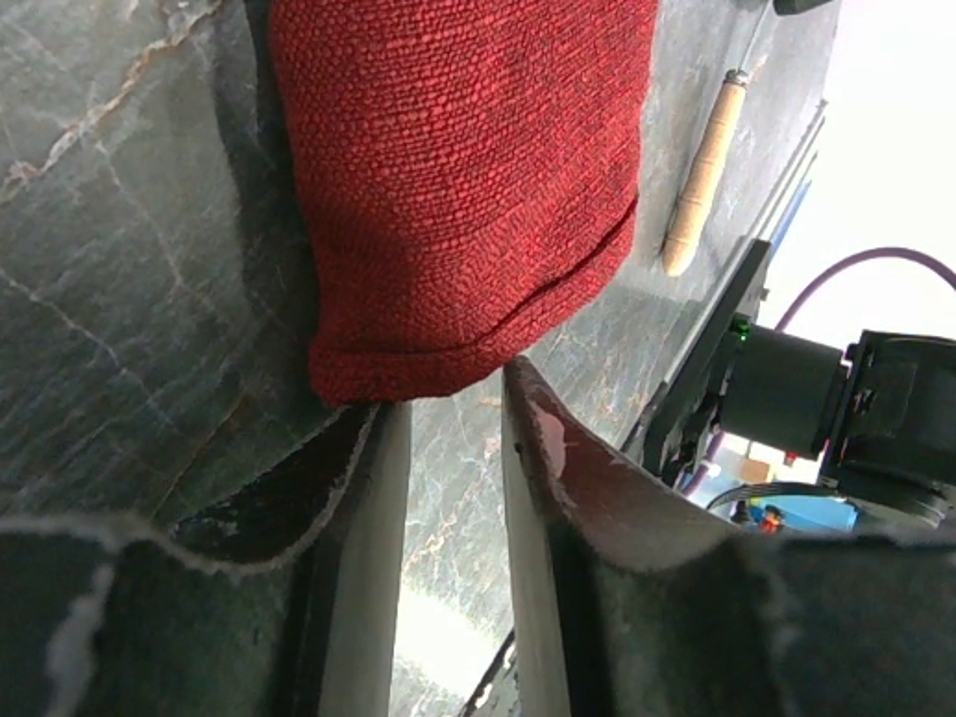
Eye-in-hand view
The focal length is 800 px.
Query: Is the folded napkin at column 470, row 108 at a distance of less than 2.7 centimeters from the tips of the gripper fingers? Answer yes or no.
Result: No.
